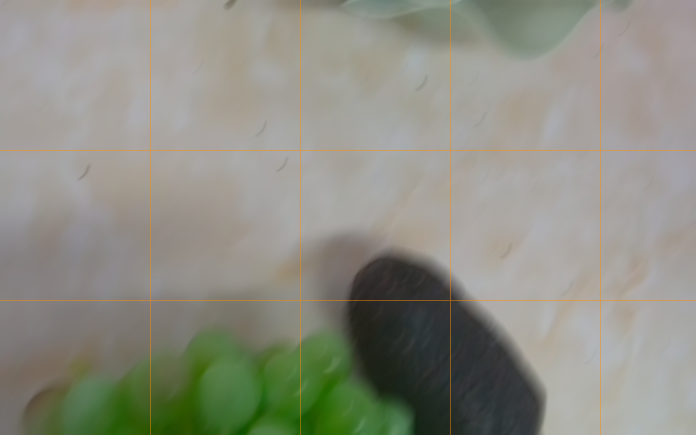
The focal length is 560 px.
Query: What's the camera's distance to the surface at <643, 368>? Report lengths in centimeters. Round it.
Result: 28
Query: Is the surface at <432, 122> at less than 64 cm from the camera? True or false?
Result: true
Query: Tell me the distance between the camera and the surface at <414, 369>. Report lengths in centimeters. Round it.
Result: 20
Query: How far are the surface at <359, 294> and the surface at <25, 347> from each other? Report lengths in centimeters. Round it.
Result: 12
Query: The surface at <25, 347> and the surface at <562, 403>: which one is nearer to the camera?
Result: surface at <25, 347>
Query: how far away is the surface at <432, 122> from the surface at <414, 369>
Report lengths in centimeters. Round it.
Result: 12
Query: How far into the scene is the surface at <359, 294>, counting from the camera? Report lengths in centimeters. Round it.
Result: 21
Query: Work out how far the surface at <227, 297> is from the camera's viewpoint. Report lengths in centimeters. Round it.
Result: 22
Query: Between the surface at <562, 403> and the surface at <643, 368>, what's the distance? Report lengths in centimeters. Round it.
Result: 5
